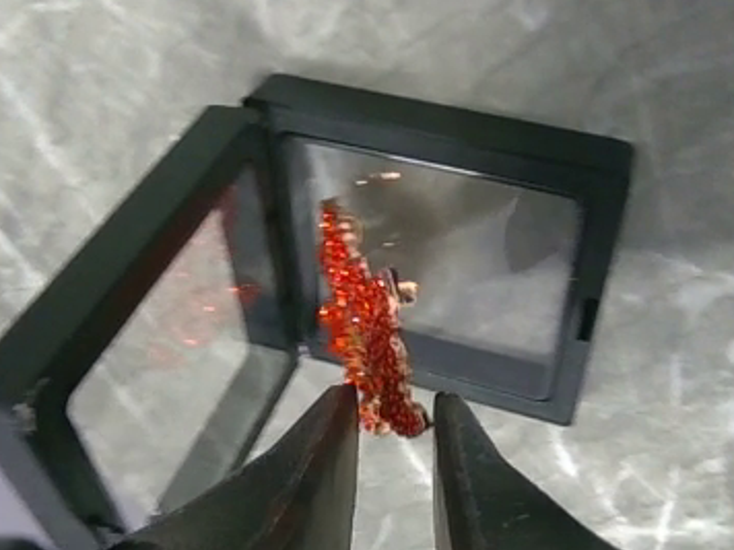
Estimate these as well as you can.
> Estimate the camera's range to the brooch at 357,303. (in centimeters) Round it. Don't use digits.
fifteen centimetres
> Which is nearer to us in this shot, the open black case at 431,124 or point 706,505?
the open black case at 431,124
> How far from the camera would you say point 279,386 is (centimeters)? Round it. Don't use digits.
eighteen centimetres
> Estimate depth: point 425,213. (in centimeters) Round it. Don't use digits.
sixteen centimetres
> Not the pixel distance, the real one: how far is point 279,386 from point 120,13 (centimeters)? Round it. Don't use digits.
eight centimetres
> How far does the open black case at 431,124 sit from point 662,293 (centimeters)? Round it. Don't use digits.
six centimetres
